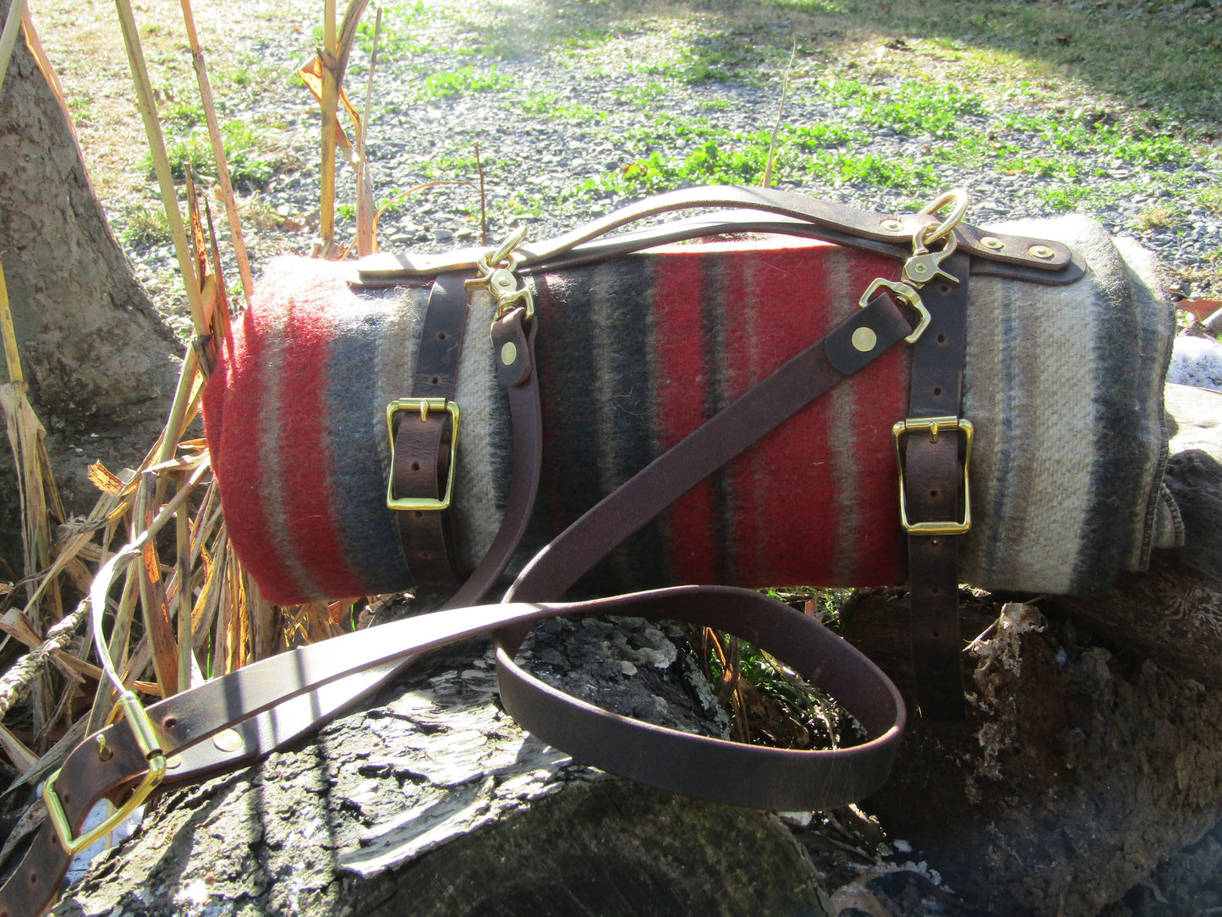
- Need the farther of the leather carry handle @ [761, 205] and the dried reed stalk @ [363, 162] from the camera.
- The dried reed stalk
- How far away from the viewer does the rolled wool blanket @ [666, 387] sit, in meters?
- 0.637 meters
- From the camera's point of view, is the brass buckle @ [136, 796] or the surface at [534, 367] farther away?
- The surface at [534, 367]
- For this image, determine the depth of the surface at [349, 697]. Answer in meters.
- 0.584 meters
- Please estimate how far the brass buckle @ [136, 796] lies from the leather carry handle @ [761, 205]. Answer in meters.
- 0.386 meters
